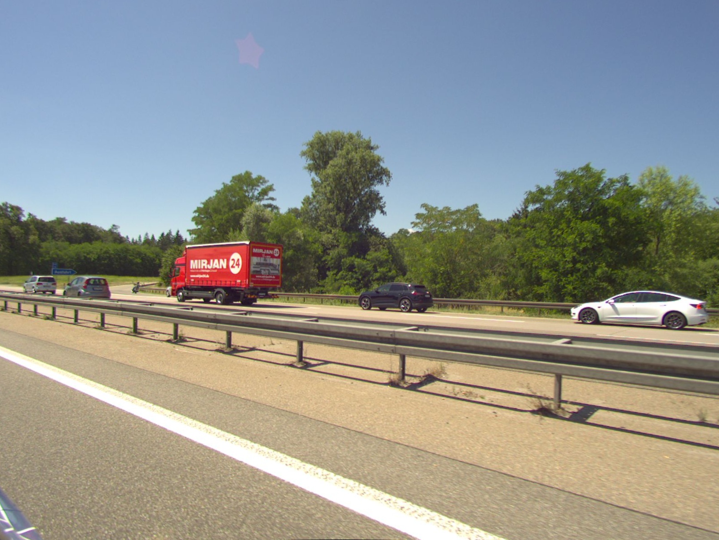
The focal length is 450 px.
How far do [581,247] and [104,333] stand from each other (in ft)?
78.8

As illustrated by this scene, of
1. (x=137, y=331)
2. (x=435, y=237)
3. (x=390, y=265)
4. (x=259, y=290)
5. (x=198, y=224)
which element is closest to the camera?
(x=137, y=331)

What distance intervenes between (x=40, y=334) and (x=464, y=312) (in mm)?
21069

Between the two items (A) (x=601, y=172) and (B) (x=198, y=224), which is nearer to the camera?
(A) (x=601, y=172)

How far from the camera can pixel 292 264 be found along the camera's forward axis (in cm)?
2546

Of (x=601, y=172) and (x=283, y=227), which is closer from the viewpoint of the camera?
(x=601, y=172)

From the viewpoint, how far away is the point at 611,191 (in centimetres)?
2648

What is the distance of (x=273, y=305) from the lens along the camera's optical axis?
2600 centimetres

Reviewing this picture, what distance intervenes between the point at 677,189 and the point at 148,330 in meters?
27.7

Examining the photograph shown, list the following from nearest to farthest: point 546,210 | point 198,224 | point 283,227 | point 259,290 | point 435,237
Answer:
point 259,290 → point 546,210 → point 435,237 → point 283,227 → point 198,224

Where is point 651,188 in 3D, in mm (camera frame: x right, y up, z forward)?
(16311, 4447, 25660)

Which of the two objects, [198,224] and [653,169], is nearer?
[653,169]

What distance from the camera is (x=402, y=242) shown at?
35.4m

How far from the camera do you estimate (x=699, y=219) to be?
24.5 meters

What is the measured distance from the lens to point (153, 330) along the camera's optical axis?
1222 centimetres

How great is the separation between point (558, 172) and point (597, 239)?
4.94 m

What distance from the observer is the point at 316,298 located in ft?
111

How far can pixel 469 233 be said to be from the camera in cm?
3119

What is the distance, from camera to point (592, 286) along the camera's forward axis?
83.5 ft

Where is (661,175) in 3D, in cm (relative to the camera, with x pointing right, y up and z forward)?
(1703, 519, 2591)

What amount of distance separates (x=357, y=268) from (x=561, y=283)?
54.3 meters

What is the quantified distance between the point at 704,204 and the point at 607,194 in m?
4.51

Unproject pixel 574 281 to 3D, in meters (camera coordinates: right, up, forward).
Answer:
(12.12, -0.66, 25.73)
